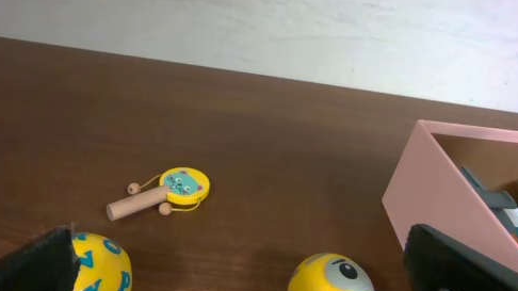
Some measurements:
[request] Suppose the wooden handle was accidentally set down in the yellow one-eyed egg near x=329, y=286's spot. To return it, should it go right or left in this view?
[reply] left
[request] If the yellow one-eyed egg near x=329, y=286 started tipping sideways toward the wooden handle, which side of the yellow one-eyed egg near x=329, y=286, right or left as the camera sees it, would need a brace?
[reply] left
